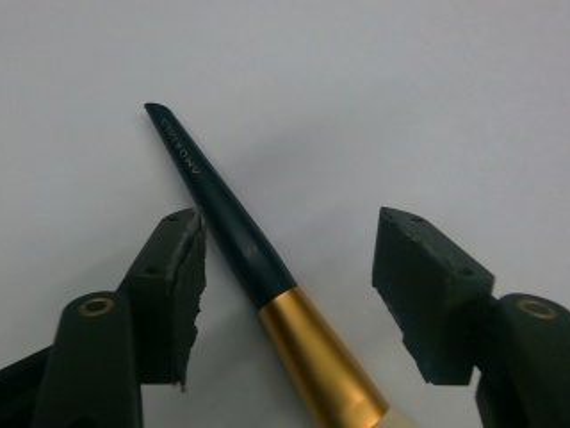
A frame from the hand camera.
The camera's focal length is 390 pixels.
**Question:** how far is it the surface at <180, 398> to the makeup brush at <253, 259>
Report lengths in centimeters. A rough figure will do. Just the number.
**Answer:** 5

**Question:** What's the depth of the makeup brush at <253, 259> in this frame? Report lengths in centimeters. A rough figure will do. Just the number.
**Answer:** 14

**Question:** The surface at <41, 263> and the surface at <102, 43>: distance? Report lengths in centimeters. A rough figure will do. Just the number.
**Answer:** 11

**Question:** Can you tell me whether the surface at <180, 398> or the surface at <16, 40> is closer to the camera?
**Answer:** surface at <180, 398>

